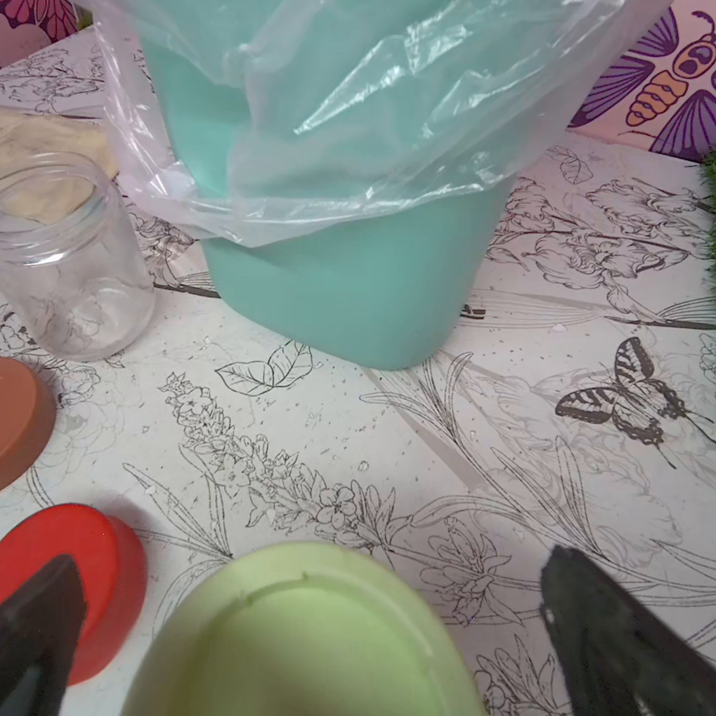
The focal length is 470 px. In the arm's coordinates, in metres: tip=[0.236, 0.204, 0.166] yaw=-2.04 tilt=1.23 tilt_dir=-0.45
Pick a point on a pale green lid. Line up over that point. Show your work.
Pale green lid: pixel (304, 648)
Spot straight below the gripper: (319, 619)
Gap right in the image ≈ -0.004 m
Gap up in the image ≈ -0.005 m
Image right, in the arm's axes = (cos(yaw), sin(yaw)) = (cos(-2.04), sin(-2.04)) = (-0.452, -0.892)
Image up, in the arm's axes = (-sin(yaw), cos(yaw)) = (0.892, -0.452)
Move = gap right × image right + gap up × image up = -0.004 × (-0.452, -0.892) + (-0.005) × (0.892, -0.452) = (-0.003, 0.006) m
New position = tip + move = (0.236, 0.204) + (-0.003, 0.006) = (0.233, 0.210) m
Length of the move = √((-0.003)² + 0.006²) = 0.007 m
Already lined up (within 0.02 m)? 0.007 < 0.02, so yes
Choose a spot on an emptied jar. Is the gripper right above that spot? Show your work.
Emptied jar: pixel (51, 229)
Spot straight below the gripper: (319, 619)
Gap right in the image ≈ -0.142 m
Gap up in the image ≈ 0.170 m
Image right, in the arm's axes = (cos(yaw), sin(yaw)) = (cos(-2.04), sin(-2.04)) = (-0.452, -0.892)
Image up, in the arm's axes = (-sin(yaw), cos(yaw)) = (0.892, -0.452)
Move = gap right × image right + gap up × image up = -0.142 × (-0.452, -0.892) + 0.170 × (0.892, -0.452) = (0.216, 0.050) m
New position = tip + move = (0.236, 0.204) + (0.216, 0.050) = (0.452, 0.254) m
Length of the move = √(0.216² + 0.050²) = 0.222 m
Lined up (within 0.02 m)? 0.222 ≥ 0.02, so no
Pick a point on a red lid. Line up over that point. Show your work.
Red lid: pixel (74, 531)
Spot straight below the gripper: (319, 619)
Gap right in the image ≈ -0.120 m
Gap up in the image ≈ 0.055 m
Image right, in the arm's axes = (cos(yaw), sin(yaw)) = (cos(-2.04), sin(-2.04)) = (-0.452, -0.892)
Image up, in the arm's axes = (-sin(yaw), cos(yaw)) = (0.892, -0.452)
Move = gap right × image right + gap up × image up = -0.120 × (-0.452, -0.892) + 0.055 × (0.892, -0.452) = (0.103, 0.082) m
New position = tip + move = (0.236, 0.204) + (0.103, 0.082) = (0.339, 0.286) m
Length of the move = √(0.103² + 0.082²) = 0.132 m
Already lined up (within 0.02 m)? 0.132 ≥ 0.02, so no
